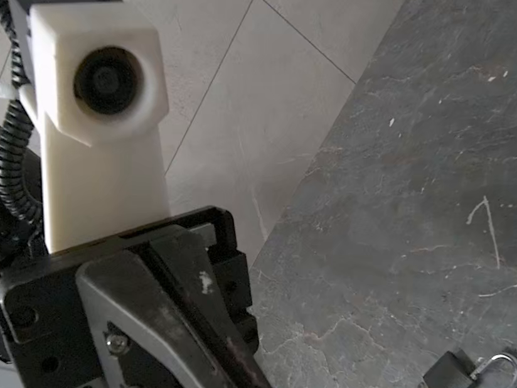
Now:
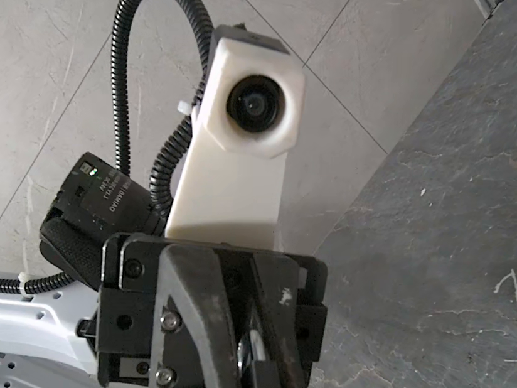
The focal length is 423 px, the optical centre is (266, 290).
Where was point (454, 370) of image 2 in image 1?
[429, 311]
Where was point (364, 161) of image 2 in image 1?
[333, 95]
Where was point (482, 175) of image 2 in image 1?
[451, 95]
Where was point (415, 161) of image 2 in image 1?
[383, 89]
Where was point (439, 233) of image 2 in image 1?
[410, 165]
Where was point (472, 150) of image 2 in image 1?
[440, 69]
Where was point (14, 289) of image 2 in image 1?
moved
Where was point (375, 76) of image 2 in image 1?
out of view
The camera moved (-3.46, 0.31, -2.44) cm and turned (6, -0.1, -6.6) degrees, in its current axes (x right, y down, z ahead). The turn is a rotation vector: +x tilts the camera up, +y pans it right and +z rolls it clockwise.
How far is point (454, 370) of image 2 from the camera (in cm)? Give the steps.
Match in image 1: (429, 311)
Lens distortion: small, but non-square pixels can throw off triangulation
Estimated depth ≈ 38.2 cm
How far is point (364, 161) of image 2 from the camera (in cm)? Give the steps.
Match in image 1: (333, 95)
Lens distortion: small, but non-square pixels can throw off triangulation
Estimated depth ≈ 76.8 cm
